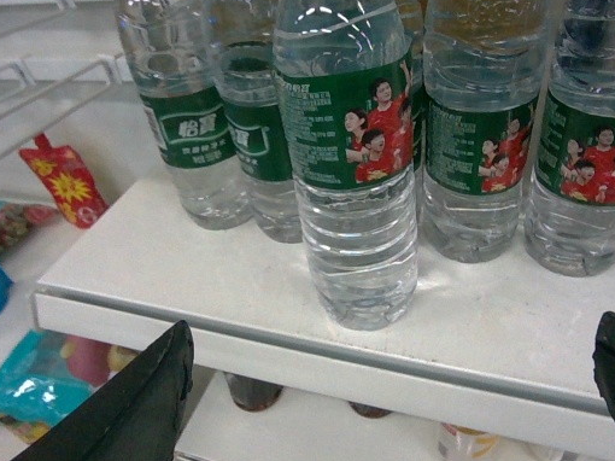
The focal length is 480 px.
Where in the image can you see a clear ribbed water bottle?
(353, 152)

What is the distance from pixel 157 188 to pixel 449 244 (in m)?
0.272

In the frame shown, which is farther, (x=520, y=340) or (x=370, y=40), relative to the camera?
(x=520, y=340)

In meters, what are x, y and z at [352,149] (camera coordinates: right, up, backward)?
(0.019, 0.034, -0.202)

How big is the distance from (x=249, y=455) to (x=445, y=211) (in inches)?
15.87

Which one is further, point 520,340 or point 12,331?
point 12,331

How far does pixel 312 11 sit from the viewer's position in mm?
177

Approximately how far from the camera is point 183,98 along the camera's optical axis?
1.026ft

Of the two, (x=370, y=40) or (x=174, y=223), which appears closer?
(x=370, y=40)

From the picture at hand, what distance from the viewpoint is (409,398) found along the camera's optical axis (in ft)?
0.901

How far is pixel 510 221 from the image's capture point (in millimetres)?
296

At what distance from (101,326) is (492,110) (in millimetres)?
299

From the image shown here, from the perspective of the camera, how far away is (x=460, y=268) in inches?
12.48

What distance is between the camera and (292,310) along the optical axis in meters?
0.314

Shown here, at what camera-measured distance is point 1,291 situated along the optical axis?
717 mm

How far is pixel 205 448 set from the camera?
57.3cm

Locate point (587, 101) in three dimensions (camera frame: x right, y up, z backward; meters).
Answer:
(0.138, 0.063, -0.224)

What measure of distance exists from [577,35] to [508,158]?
70 millimetres
